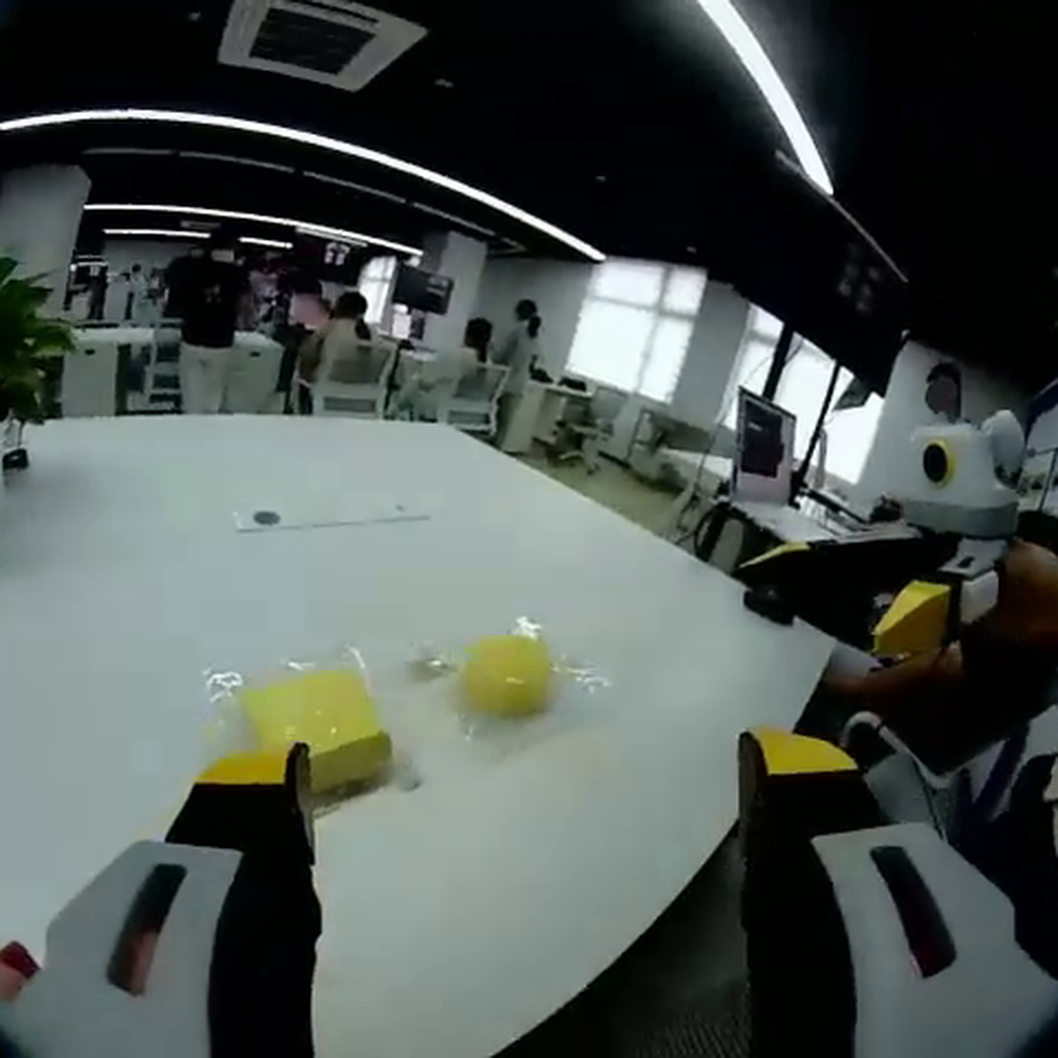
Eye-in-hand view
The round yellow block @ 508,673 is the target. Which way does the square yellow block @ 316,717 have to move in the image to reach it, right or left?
Right.
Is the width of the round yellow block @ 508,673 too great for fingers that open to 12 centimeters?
No.
